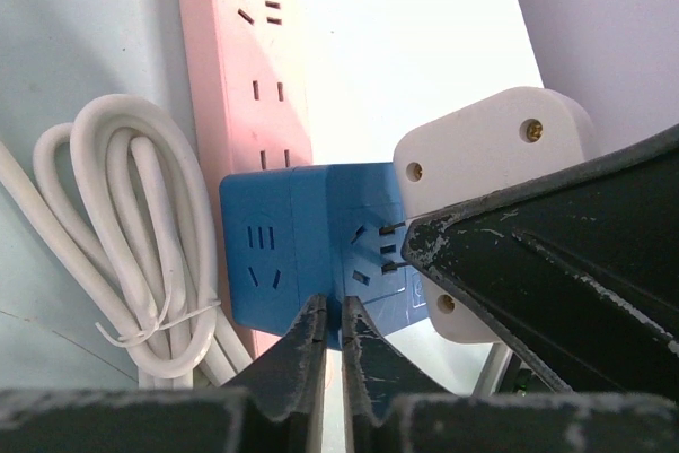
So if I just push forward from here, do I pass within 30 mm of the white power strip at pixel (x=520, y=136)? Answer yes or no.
No.

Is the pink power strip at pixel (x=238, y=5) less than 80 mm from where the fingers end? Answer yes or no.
No.

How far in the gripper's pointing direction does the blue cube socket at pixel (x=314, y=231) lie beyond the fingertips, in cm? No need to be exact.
2

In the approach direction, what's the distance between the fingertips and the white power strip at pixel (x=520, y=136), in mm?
17

